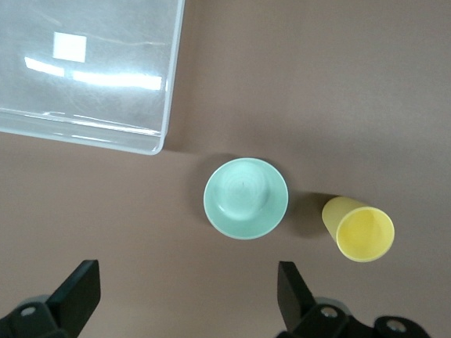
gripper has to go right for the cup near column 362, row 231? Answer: Yes.
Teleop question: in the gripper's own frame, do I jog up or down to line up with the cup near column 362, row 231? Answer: Down.
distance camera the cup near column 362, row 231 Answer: 43.6 centimeters.
